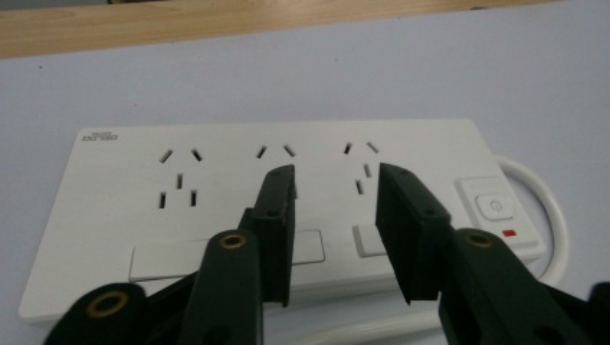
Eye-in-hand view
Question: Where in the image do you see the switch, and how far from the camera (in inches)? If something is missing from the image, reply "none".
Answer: (494, 209), 5.8 in

